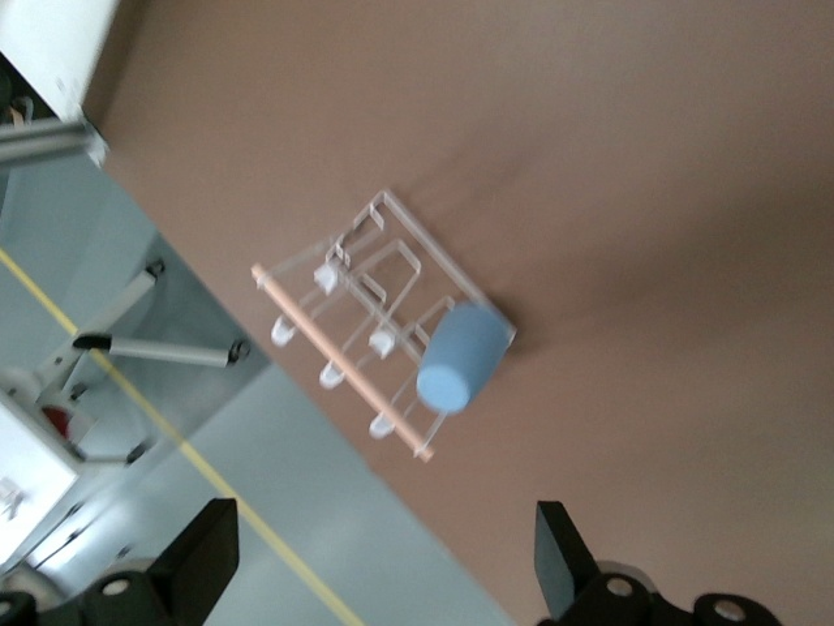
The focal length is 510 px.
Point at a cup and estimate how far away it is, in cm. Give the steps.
Location: (461, 357)
Edge pixels: (430, 339), (492, 376)
Apparent size = √((492 - 430)² + (376 - 339)²) = 72 px
True size ≈ 7.1 cm
Distance = focal length · true size / apparent size = 510 · 7.1 / 72 = 50.3 cm
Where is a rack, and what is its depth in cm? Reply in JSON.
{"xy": [372, 307], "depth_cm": 62.8}
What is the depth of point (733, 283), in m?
0.456
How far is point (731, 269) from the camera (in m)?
0.451
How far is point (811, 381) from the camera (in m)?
0.468
